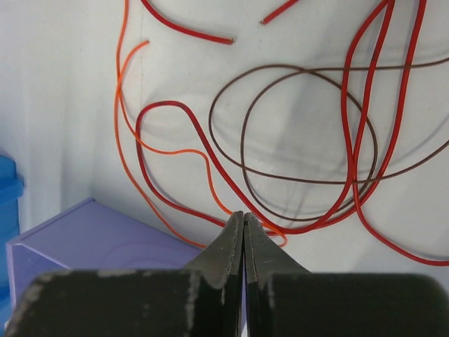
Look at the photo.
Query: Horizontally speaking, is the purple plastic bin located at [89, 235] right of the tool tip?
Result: no
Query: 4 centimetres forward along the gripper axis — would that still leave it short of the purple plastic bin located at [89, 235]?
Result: no
